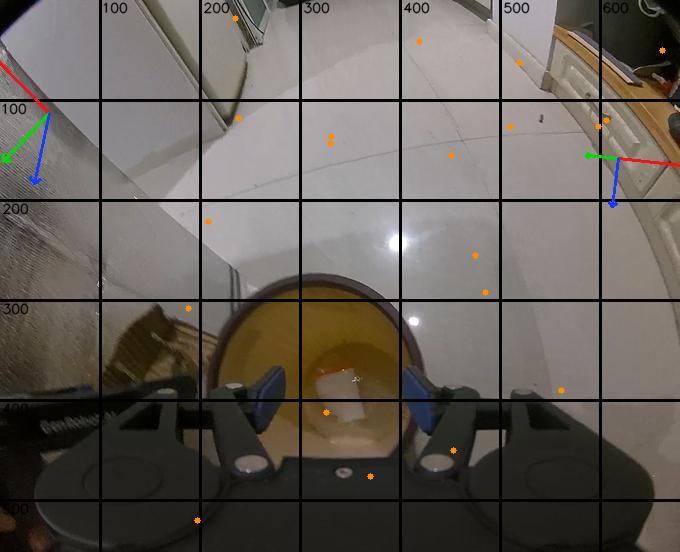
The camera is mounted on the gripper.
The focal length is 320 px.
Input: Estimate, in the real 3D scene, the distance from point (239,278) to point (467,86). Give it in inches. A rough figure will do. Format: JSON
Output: {"result_in": 34}
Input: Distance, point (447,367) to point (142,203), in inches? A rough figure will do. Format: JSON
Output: {"result_in": 23}
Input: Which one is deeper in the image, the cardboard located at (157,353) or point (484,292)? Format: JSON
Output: {"result": "point (484,292)"}
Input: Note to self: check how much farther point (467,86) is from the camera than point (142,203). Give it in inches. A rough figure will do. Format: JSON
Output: {"result_in": 15}
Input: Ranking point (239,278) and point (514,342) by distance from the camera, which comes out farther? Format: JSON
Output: {"result": "point (239,278)"}
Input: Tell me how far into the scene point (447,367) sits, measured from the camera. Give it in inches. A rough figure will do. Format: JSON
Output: {"result_in": 21}
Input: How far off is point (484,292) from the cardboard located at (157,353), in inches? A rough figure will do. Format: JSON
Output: {"result_in": 21}
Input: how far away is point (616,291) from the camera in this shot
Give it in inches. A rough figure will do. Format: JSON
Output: {"result_in": 19}
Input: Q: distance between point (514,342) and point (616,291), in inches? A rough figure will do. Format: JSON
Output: {"result_in": 11}
